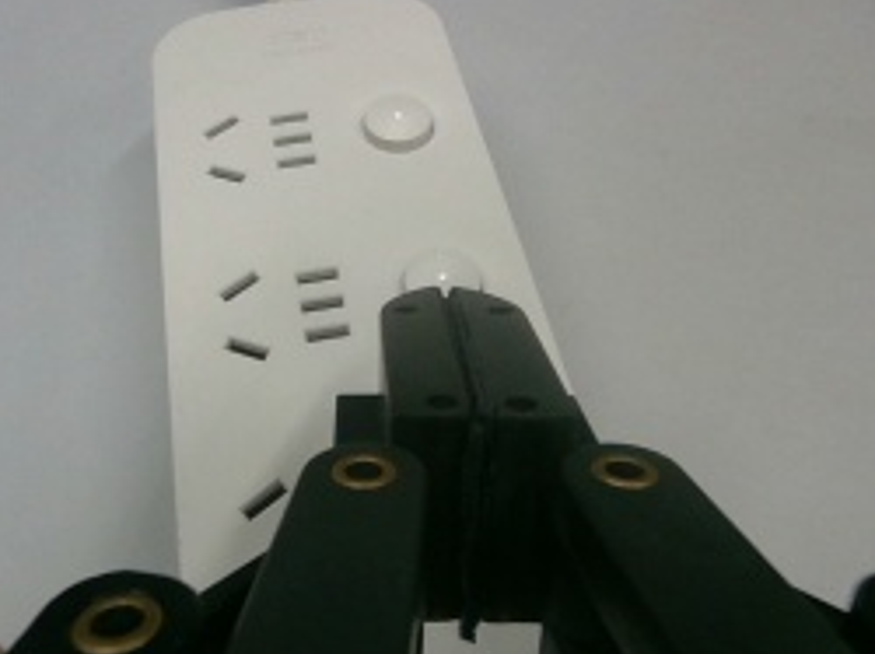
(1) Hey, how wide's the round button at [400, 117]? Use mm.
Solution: 14 millimetres
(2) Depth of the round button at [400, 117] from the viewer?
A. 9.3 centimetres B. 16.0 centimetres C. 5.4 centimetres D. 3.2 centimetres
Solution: B.
